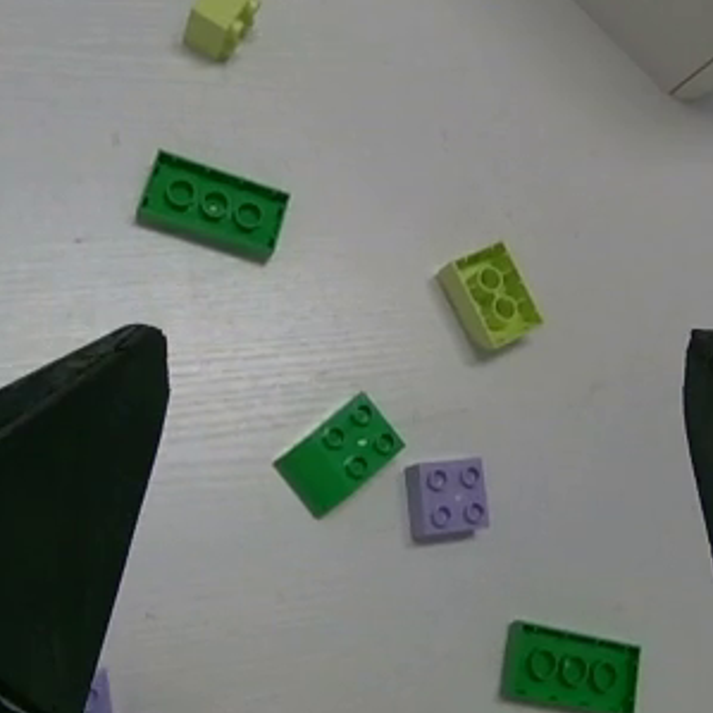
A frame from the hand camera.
If someone at the camera is told to take the leftmost of the two, which do they pick, the light purple square at pixel (449, 497) or the dark green square at pixel (342, 454)?
Answer:
The dark green square.
If the photo were cut vertically halfway between the light purple square at pixel (449, 497) and the dark green square at pixel (342, 454), would the dark green square at pixel (342, 454) be on the right or left piece?
Answer:
Left.
